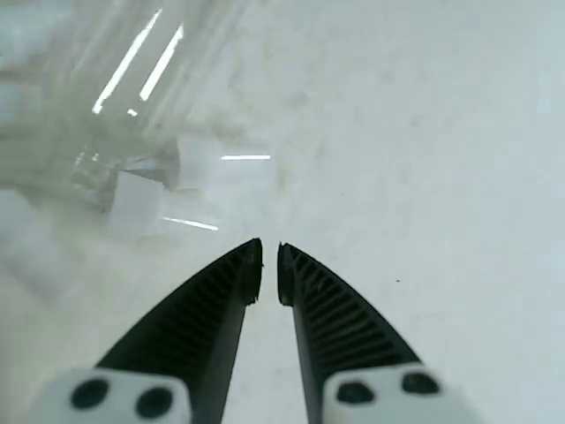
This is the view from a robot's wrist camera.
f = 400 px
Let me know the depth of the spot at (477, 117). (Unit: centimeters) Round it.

27 cm

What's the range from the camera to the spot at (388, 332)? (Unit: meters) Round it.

0.09 m

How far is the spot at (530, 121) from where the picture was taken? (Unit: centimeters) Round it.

30 cm

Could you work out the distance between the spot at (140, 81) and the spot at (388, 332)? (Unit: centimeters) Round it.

15 cm

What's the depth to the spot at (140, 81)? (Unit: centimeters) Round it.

18 cm

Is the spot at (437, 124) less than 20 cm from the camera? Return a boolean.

false

